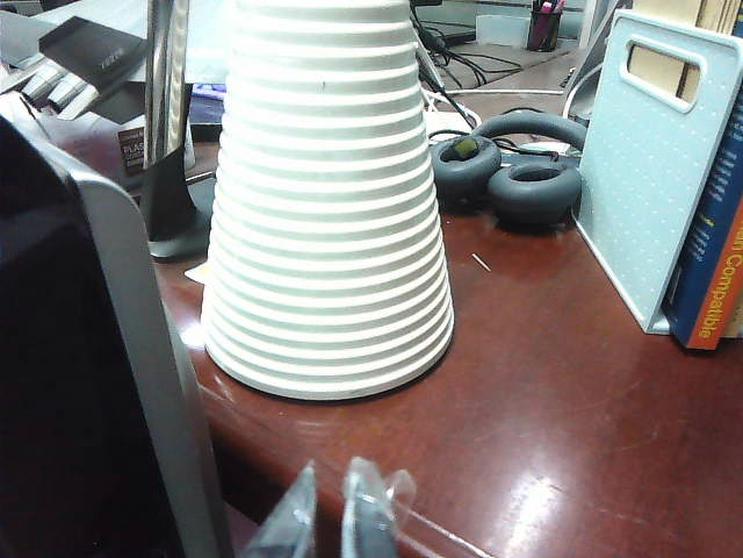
Q1. find the forward offset of the cone from the fingertips along the gripper's axis
A1. 18.3 centimetres

